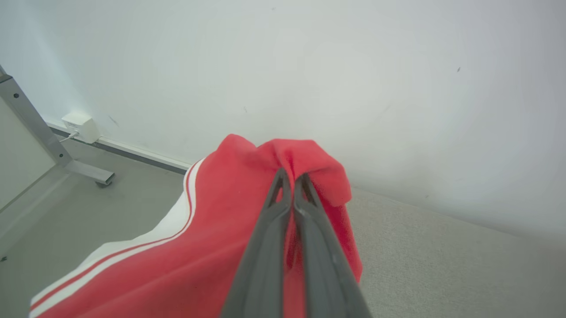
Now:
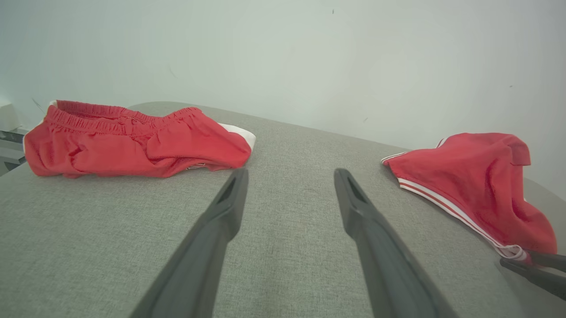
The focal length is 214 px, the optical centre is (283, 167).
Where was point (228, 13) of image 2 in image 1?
[319, 62]
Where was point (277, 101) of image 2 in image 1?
[360, 156]
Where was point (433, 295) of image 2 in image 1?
on the gripper
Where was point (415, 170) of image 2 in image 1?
out of view
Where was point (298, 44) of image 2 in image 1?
[402, 103]
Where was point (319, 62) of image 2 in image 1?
[425, 124]
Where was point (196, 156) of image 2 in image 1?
out of view
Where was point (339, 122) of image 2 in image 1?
[430, 183]
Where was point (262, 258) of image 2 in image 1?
out of view
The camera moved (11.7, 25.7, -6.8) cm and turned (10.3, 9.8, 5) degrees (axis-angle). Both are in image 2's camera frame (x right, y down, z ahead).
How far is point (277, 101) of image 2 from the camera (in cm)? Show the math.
Same point in image 1: (360, 156)
Lens distortion: small
Without the rotation = (360, 156) rotated by (-10.3, -9.8, -5) degrees = (321, 189)
Parallax in y = 189 - 101 = 88 px
Pixels from centre = 189 - 167 = 22 px
Depth = (focal length · move down - pixels from centre · move ahead) / parallax = (214 · 25.7 - 22 · (-6.8)) / 88 = (5499.8 - (-149.6)) / 88 = 5649.4 / 88 = 64.2 cm
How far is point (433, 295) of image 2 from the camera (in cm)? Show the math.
Same point in image 1: it moves with the camera, so can't triangulate
Estimated depth ≈ 5.2 cm
